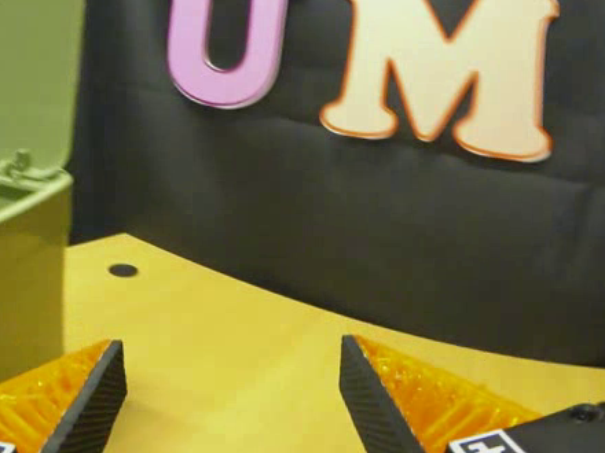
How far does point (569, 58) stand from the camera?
50.8 centimetres

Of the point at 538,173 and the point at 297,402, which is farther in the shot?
the point at 538,173

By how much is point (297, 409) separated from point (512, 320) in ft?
1.19

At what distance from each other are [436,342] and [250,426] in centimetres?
36.0

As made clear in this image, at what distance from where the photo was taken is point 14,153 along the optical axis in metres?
0.30

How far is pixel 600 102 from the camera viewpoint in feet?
1.65

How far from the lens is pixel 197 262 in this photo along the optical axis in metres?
0.86

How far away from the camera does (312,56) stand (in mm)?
658

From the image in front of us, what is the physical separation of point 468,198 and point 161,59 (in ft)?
2.04

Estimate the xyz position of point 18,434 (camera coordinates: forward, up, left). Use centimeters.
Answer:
(7.8, -5.8, 6.2)

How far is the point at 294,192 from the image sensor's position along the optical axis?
2.392ft

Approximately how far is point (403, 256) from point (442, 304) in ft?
0.35

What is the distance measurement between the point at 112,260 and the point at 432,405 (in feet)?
2.58

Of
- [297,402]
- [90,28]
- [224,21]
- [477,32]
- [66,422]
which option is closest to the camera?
[66,422]

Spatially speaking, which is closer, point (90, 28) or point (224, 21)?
point (224, 21)

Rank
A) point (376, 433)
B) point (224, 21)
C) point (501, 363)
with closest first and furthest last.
point (376, 433) → point (501, 363) → point (224, 21)

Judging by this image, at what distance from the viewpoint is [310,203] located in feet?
2.37

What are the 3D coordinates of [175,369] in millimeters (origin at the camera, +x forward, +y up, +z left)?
(505, -201, 146)

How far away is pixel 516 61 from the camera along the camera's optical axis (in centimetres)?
54.0

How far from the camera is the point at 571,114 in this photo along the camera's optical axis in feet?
1.73

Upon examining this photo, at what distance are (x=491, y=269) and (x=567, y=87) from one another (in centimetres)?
31.2

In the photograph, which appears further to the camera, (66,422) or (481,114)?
(481,114)

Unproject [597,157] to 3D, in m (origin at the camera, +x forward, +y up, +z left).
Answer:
(0.524, 0.093, -0.419)
